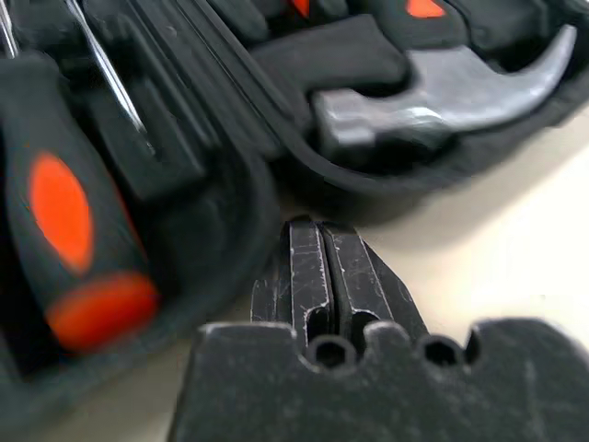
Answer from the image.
In three-dimensional space, how far apart are the spot at pixel <461, 133> and the spot at pixel <451, 122>? Answer in centimeters.
0.4 cm

Need depth of the spot at pixel <66, 17> from the camera.
(a) 6.0 cm (b) 46.0 cm (c) 11.9 cm (d) 23.4 cm
c

What's the length of the vector from the spot at pixel <292, 227> to the spot at pixel <429, 30>?
(a) 8.6 cm (b) 12.9 cm
a

depth of the spot at pixel <297, 280>
(a) 9.7 cm (b) 3.3 cm (c) 6.8 cm (d) 4.7 cm
c

What's the depth of the spot at pixel <451, 122> in this frame?
(a) 14.2 cm (b) 10.1 cm
b

At what distance from the camera does the spot at pixel <461, 133> appear?
(a) 4.9 cm (b) 10.2 cm
b

Is the spot at pixel <39, 16> further away from the camera than the spot at pixel <292, 227>?
(a) Yes (b) No
a

